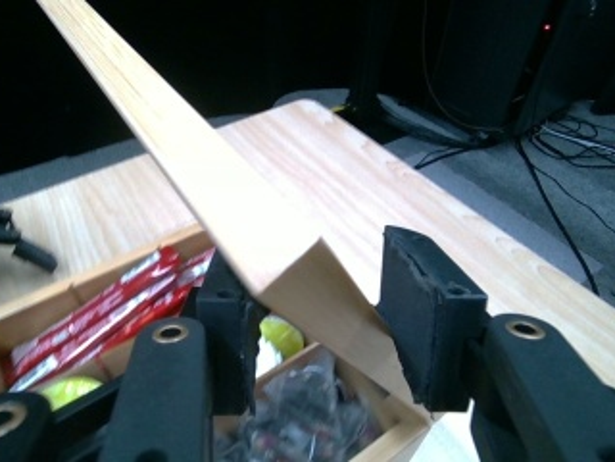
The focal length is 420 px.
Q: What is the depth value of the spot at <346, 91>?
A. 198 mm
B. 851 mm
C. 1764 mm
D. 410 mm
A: C
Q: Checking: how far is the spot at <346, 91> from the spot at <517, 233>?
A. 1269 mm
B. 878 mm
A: B
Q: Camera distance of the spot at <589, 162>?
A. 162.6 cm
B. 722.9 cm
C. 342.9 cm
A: A
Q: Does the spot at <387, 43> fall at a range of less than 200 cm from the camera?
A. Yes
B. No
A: A
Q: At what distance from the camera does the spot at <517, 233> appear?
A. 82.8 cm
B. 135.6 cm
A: B
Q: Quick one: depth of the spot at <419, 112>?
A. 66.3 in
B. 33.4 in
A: A
